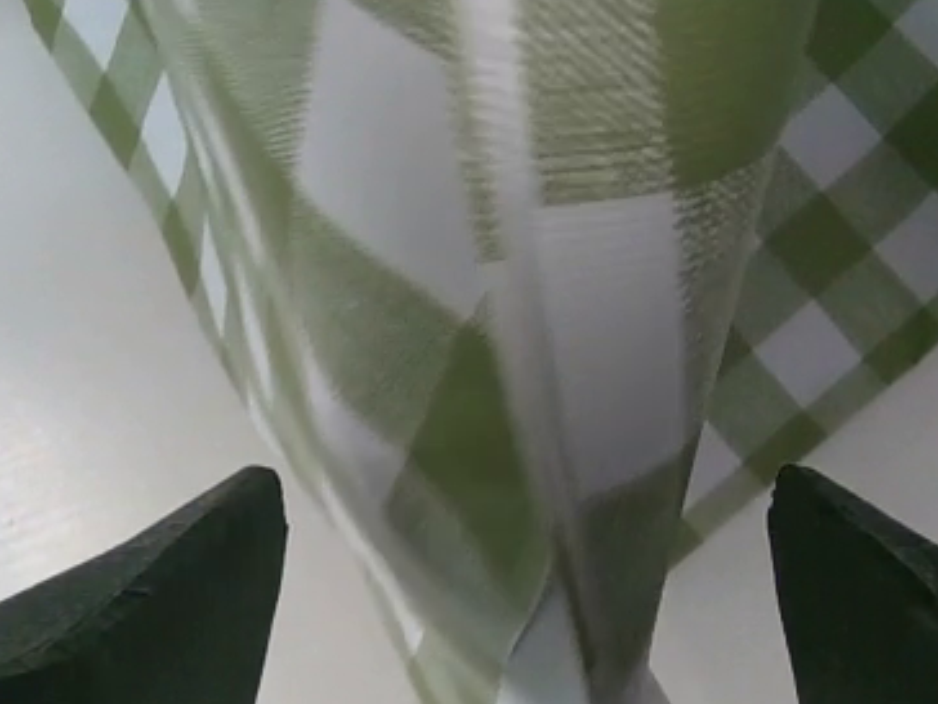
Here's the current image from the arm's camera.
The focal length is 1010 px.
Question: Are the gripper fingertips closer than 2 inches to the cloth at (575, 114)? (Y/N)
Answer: N

